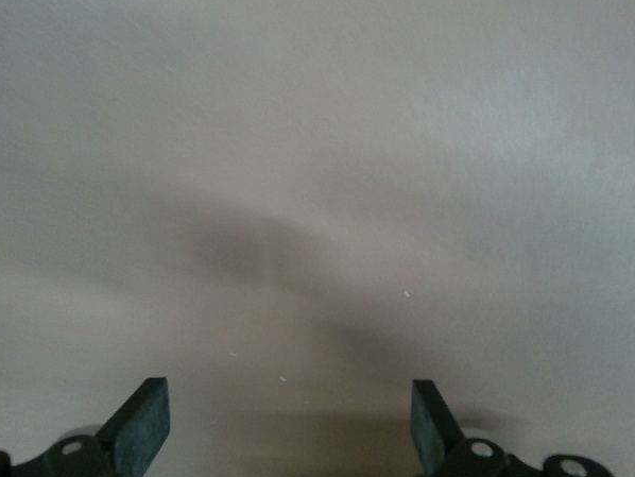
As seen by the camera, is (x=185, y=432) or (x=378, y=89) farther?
(x=185, y=432)

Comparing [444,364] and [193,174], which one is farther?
[444,364]

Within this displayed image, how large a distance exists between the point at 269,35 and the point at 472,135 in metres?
0.111

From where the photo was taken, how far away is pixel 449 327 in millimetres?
248

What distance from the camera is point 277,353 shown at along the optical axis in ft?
0.829

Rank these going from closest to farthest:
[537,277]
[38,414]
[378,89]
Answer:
[378,89], [537,277], [38,414]

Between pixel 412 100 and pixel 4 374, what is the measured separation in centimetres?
29.3

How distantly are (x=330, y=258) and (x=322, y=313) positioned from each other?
0.036 m

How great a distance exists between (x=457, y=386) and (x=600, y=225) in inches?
5.02

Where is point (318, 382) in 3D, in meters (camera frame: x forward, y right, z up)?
(0.261, 0.000, -0.092)

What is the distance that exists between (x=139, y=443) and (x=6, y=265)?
0.165m

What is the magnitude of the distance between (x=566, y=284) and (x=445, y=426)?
16.5 centimetres

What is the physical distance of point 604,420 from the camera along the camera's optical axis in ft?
0.901

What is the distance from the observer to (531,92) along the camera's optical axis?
0.203 meters

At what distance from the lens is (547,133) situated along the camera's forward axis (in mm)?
210

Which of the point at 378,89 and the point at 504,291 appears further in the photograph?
the point at 504,291

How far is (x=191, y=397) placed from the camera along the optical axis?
0.863 feet

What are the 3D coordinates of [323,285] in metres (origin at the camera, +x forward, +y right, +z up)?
(0.237, 0.003, -0.027)

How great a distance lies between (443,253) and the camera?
0.759 ft

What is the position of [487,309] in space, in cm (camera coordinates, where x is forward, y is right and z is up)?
(24.4, 10.2, -4.2)

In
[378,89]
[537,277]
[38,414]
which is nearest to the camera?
[378,89]

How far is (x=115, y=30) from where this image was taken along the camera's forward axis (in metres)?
0.191

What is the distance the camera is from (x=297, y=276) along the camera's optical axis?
0.235 metres
